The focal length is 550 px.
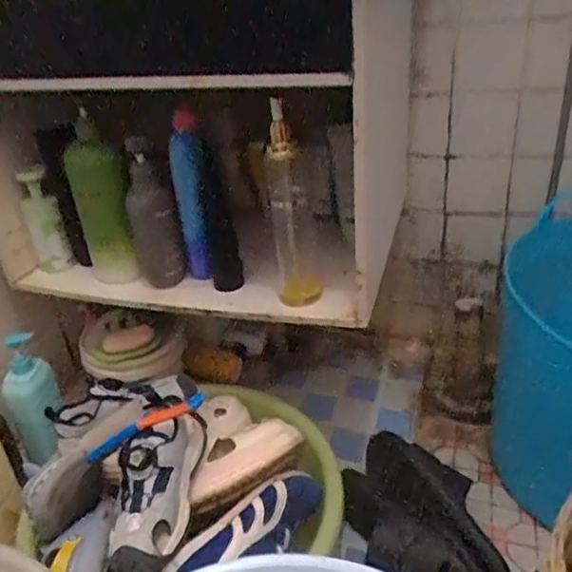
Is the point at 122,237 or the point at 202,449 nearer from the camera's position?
the point at 202,449

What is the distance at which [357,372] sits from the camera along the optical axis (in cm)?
112.6

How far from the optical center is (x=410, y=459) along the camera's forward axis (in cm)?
79.9

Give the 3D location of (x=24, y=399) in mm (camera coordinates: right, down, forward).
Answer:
(-407, 177, 850)

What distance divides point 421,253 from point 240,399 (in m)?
0.477

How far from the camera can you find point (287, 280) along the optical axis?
28.96 inches

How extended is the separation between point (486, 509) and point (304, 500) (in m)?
0.307

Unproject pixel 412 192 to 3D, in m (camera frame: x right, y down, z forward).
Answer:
(0.239, -0.177, 1.031)

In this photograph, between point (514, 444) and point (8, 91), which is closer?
point (8, 91)

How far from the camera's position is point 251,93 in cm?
61.2

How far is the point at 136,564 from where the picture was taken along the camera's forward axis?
56.2 cm

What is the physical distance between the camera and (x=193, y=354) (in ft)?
3.807

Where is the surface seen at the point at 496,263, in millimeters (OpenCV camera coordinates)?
(423, -45, 1097)

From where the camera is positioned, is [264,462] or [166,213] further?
[166,213]

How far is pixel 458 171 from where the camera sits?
1039mm

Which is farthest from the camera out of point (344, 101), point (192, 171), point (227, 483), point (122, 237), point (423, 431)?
point (423, 431)

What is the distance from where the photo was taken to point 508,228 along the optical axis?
1.018 meters

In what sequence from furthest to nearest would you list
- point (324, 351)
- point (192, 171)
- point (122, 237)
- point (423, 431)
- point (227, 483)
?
point (324, 351) > point (423, 431) > point (122, 237) > point (192, 171) > point (227, 483)

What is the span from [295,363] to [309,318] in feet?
1.490

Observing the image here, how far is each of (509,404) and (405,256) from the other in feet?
1.177

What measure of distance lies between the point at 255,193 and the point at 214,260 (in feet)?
0.464

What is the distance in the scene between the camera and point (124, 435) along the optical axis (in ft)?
2.067

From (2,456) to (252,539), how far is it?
400mm
